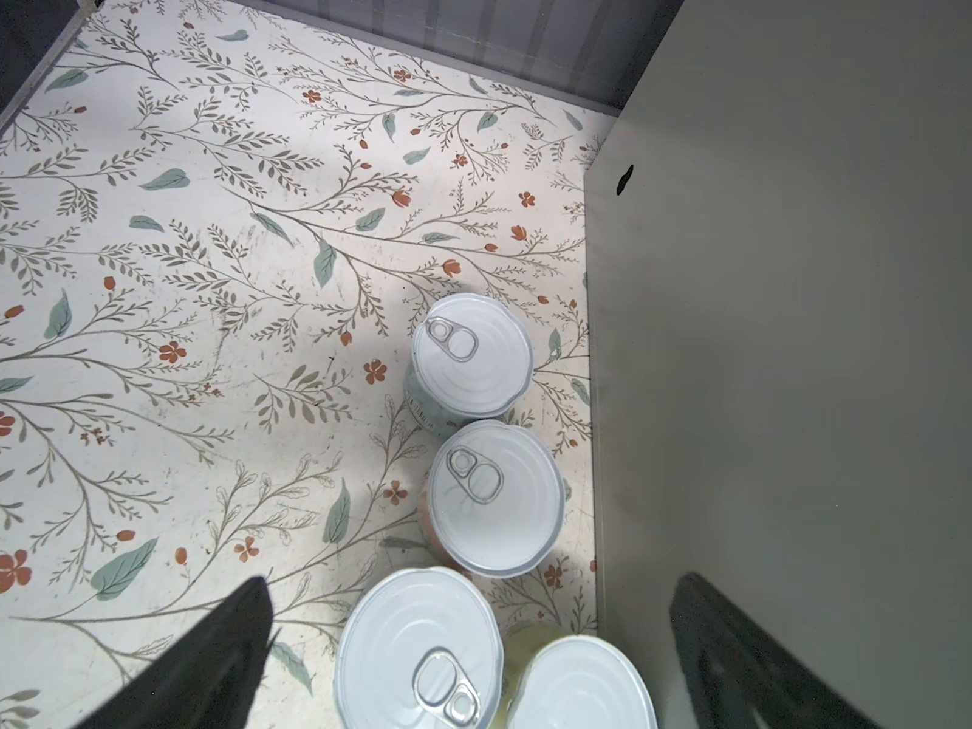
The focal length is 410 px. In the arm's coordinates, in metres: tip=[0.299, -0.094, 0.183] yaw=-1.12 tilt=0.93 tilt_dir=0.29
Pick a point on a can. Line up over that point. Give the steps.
Can: at (473, 360)
Spot straight below the gripper: (418, 588)
Gap right in the image ≈ 0.027 m
Gap up in the image ≈ 0.113 m
Image right, in the arm's axes = (cos(yaw), sin(yaw)) = (cos(-1.12), sin(-1.12)) = (0.436, -0.900)
Image up, in the arm's axes = (-sin(yaw), cos(yaw)) = (0.900, 0.436)
Move = gap right × image right + gap up × image up = 0.027 × (0.436, -0.900) + 0.113 × (0.900, 0.436) = (0.113, 0.025) m
New position = tip + move = (0.299, -0.094) + (0.113, 0.025) = (0.412, -0.069) m
Length of the move = √(0.113² + 0.025²) = 0.116 m
Lined up before the move (within 0.02 m)? 0.116 ≥ 0.02, so no
